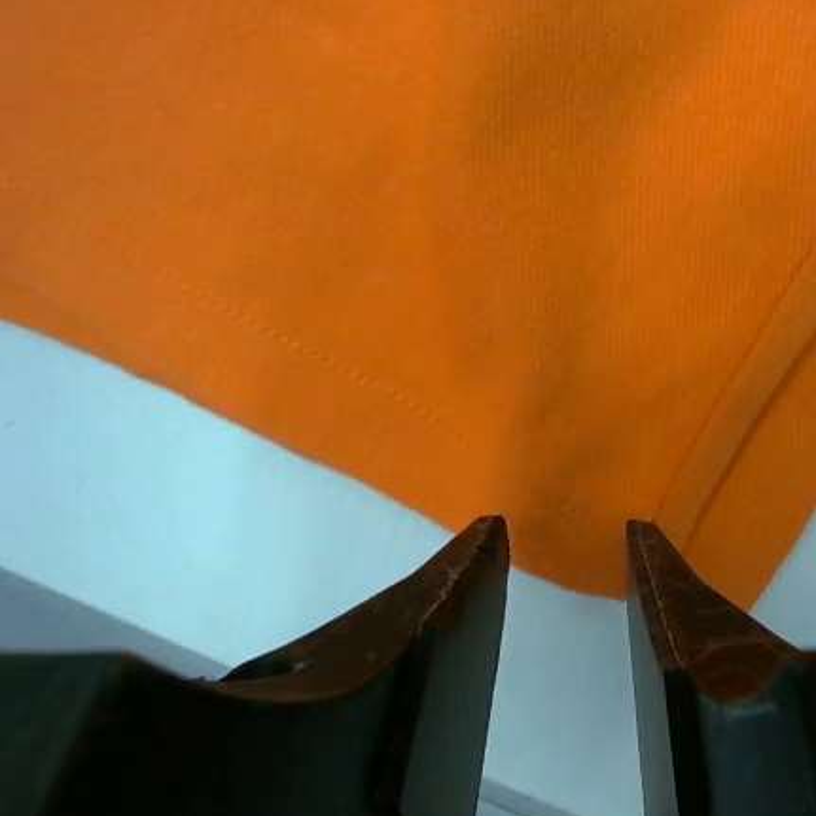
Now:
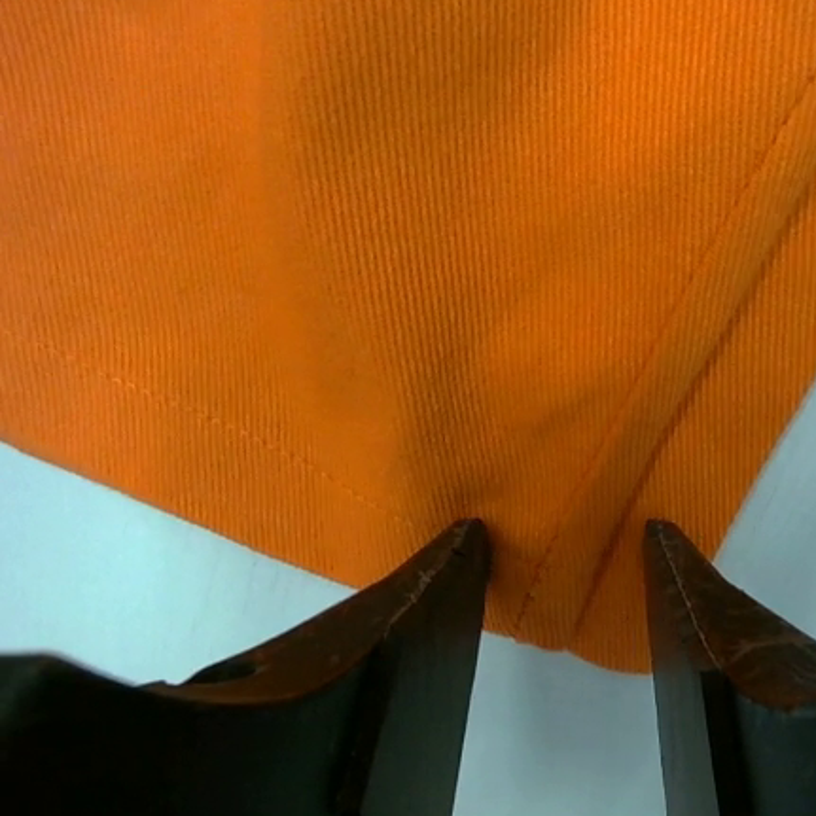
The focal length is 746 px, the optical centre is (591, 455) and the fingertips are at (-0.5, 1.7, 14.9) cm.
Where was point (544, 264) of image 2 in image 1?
[666, 251]
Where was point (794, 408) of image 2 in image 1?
out of view
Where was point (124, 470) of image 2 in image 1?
[283, 421]
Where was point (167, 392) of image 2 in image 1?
[325, 352]
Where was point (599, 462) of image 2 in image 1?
[705, 434]
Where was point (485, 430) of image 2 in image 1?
[600, 402]
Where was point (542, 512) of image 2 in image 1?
[646, 480]
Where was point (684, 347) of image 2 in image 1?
[789, 330]
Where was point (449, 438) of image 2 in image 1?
[567, 407]
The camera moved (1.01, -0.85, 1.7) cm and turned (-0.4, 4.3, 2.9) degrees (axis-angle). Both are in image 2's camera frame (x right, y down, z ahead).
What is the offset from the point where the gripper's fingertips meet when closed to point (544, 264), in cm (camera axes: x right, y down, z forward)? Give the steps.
Match in image 1: (666, 251)
Lens distortion: small
Without the rotation = (666, 251) rotated by (0.4, -4.3, -2.9) degrees = (599, 244)
Parallax in x = 599 − 544 = 55 px
Pixels from centre = 599 − 591 = 8 px
Depth = (focal length × move right − pixels from centre × move ahead) ÷ parallax = (746 × 1.01 − 8 × 1.7) ÷ 55 = (753.46 − 13.6) ÷ 55 = 739.86 ÷ 55 = 13.5 cm
Right of the camera = (x − centre x) × depth ÷ focal length = (544 − 591) × 13.5 ÷ 746 = -0.9 cm
Down from the camera = (y − centre y) × depth ÷ focal length = (264 − 455) × 13.5 ÷ 746 = -3.5 cm
Offset = (right, down, depth) − fingertips = (-0.9, -3.5, 13.5) − (-0.5, 1.7, 14.9) = (-0.4, -5.2, -1.4) cm
Would the fingertips close on that exact spot? no
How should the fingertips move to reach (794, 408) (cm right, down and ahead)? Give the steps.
Match in image 1: out of view, so can't triangulate
Depth by eye ≈ 13.9 cm
Right of the camera = (x − centre x) × depth ÷ focal length = (794 − 591) × 13.9 ÷ 746 = 3.8 cm
Down from the camera = (y − centre y) × depth ÷ focal length = (408 − 455) × 13.9 ÷ 746 = -0.9 cm
Offset = (right, down, depth) − fingertips = (3.8, -0.9, 13.9) − (-0.5, 1.7, 14.9) = (4.3, -2.6, -1.0) cm
Would the fingertips close on that exact spot? no
